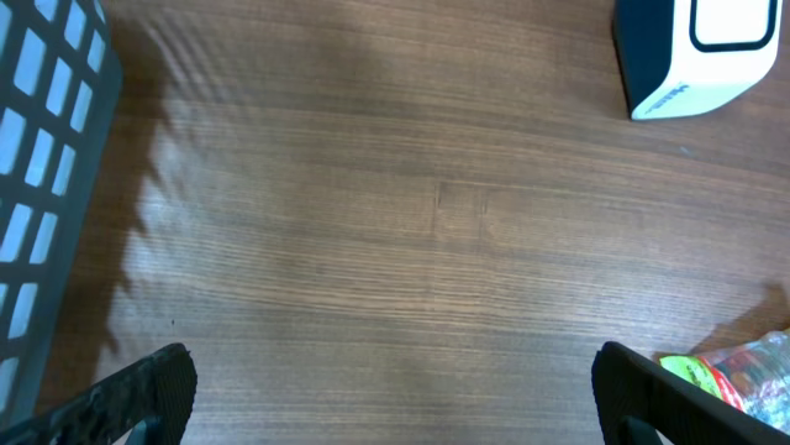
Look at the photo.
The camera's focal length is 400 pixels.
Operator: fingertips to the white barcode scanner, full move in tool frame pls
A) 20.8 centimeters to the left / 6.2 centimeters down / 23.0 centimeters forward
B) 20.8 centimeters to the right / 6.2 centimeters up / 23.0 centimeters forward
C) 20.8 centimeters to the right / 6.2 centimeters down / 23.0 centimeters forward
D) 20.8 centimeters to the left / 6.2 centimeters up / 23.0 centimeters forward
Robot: B) 20.8 centimeters to the right / 6.2 centimeters up / 23.0 centimeters forward
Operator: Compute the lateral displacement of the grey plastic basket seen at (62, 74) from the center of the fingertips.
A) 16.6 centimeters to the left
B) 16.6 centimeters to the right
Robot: A) 16.6 centimeters to the left
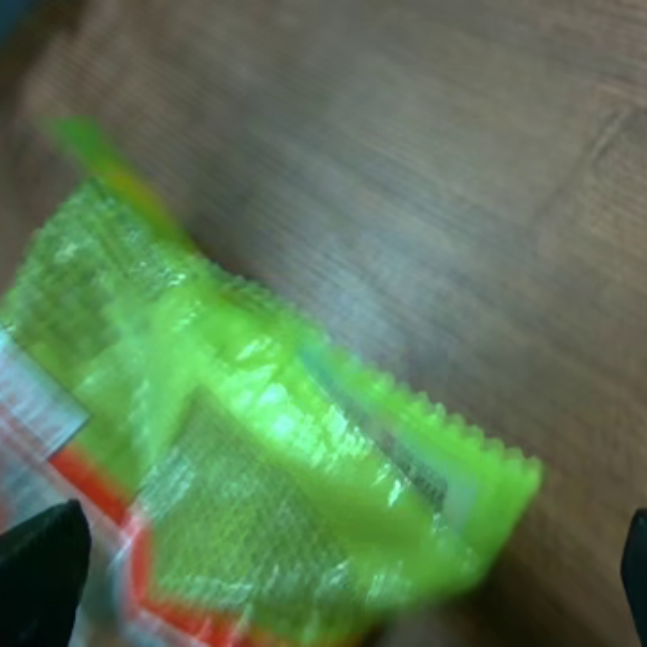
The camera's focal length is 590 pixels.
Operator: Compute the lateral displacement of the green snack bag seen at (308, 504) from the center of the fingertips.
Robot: 0.9 centimeters to the left
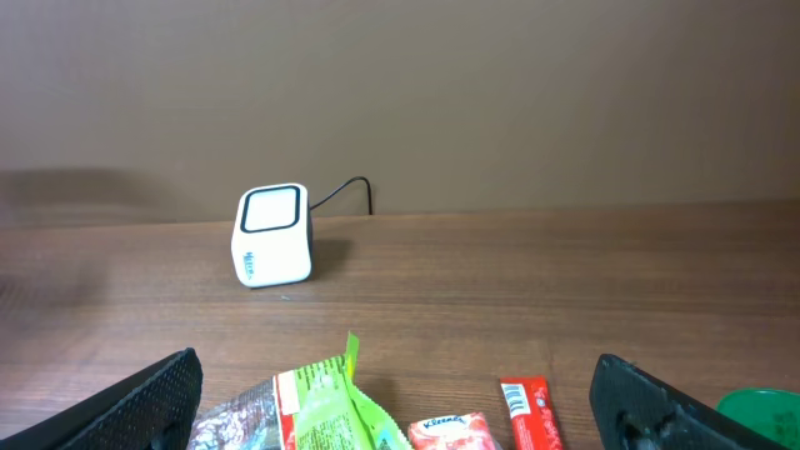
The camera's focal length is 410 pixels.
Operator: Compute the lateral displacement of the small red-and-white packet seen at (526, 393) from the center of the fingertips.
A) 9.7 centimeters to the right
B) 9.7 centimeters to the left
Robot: A) 9.7 centimeters to the right
